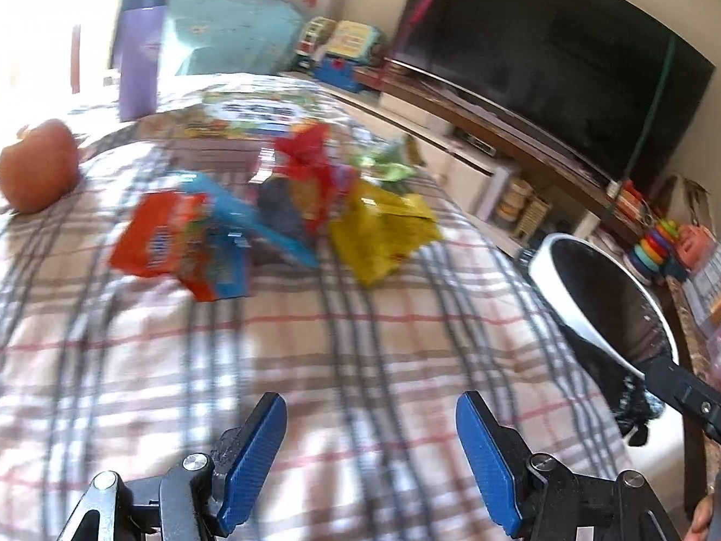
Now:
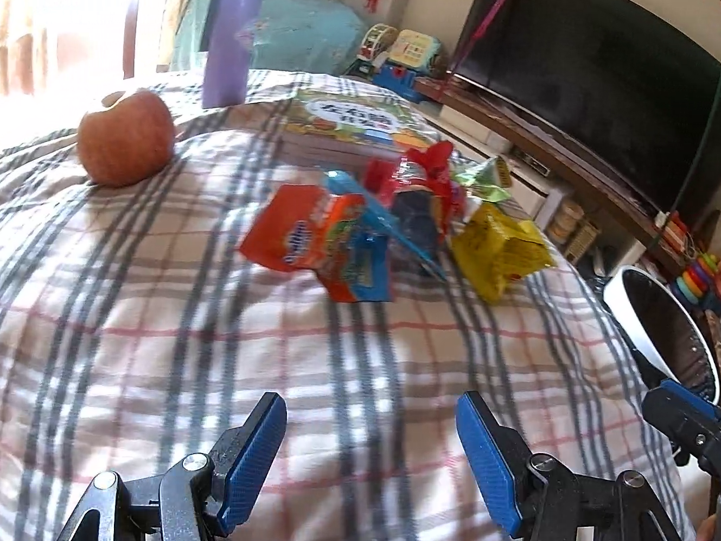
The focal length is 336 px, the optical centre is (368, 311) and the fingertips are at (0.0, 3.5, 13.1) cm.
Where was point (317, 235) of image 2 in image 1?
[175, 238]
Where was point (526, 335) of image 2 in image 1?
[413, 319]
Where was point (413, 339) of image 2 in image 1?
[265, 333]
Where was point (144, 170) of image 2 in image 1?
[51, 194]
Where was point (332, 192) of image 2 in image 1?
[184, 193]
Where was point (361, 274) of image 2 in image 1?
[221, 271]
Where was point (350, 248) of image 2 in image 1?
[214, 246]
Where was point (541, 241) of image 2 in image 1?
[427, 215]
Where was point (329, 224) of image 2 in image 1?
[183, 225]
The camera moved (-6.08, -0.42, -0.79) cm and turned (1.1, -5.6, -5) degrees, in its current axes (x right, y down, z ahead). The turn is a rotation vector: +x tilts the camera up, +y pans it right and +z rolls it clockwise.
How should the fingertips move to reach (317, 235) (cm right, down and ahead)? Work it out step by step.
In image 1: (175, 238)
Lens distortion: too large to triangulate
Estimated depth ~ 18.2 cm
Right of the camera = (x - centre x) * depth / focal length = (317 - 368) * 18.2 / 336 = -2.8 cm
Down from the camera = (y - centre y) * depth / focal length = (235 - 311) * 18.2 / 336 = -4.1 cm
From the fingertips = (right, down, depth) - fingertips = (-2.8, -4.1, 18.2) - (0.0, 3.5, 13.1) = (-2.8, -7.6, 5.1) cm
Between the fingers? no
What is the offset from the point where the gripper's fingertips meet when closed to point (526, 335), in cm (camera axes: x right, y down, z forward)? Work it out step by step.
In image 1: (413, 319)
Lens distortion: too large to triangulate
Estimated depth ~ 21.2 cm
Right of the camera ~ 10.9 cm
Down from the camera ~ 1.6 cm
From the fingertips = (right, down, depth) - fingertips = (10.9, 1.6, 21.2) - (0.0, 3.5, 13.1) = (10.9, -1.9, 8.1) cm
Between the fingers? no
